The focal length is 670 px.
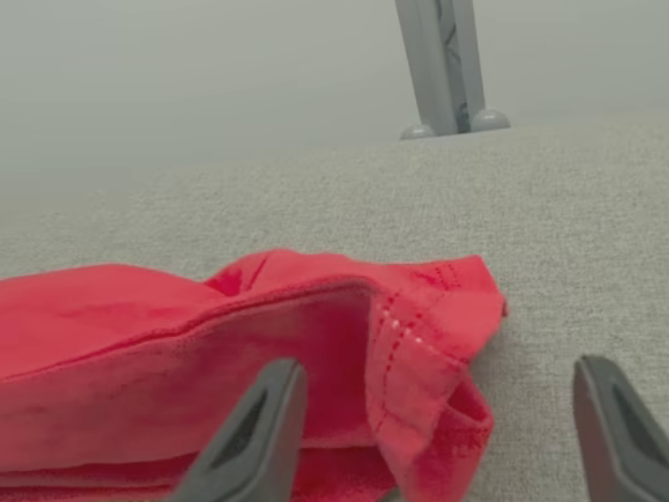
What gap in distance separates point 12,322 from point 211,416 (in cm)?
10.2

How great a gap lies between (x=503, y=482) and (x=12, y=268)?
278mm

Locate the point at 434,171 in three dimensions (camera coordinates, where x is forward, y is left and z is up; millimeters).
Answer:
(343, -51, 40)

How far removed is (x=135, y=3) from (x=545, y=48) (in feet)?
1.27

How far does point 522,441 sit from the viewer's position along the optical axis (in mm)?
182

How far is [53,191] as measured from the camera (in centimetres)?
44.7

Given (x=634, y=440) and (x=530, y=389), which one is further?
(x=530, y=389)

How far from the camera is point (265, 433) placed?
0.09 m

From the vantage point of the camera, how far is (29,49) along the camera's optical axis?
2.405ft

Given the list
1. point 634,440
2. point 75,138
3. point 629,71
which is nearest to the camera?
point 634,440

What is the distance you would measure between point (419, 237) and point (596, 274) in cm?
7.9

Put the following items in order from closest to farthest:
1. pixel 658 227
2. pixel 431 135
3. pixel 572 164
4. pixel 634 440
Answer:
1. pixel 634 440
2. pixel 658 227
3. pixel 572 164
4. pixel 431 135

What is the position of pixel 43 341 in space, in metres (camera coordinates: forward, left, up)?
(0.209, 0.085, -0.027)

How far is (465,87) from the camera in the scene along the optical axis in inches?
26.46

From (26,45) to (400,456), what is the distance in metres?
0.73

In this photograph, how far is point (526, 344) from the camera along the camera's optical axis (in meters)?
0.21

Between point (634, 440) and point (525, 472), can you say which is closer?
point (634, 440)

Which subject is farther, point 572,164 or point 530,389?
point 572,164

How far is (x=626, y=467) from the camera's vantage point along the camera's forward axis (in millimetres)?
76

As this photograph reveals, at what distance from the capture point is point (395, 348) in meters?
0.11

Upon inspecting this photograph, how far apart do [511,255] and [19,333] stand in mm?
172

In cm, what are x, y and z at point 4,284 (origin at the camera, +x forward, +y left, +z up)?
(25.1, 11.4, -1.3)

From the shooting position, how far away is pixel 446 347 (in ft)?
0.35
